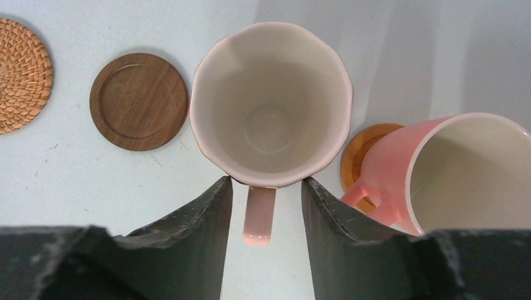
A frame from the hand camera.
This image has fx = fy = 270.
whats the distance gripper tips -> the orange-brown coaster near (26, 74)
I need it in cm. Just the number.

25.6

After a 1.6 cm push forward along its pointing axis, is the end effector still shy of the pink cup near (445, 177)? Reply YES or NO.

YES

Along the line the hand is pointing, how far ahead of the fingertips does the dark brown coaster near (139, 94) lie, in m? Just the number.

0.114

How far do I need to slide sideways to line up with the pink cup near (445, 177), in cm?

right: 14.3

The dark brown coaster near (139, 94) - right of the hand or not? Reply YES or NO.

NO

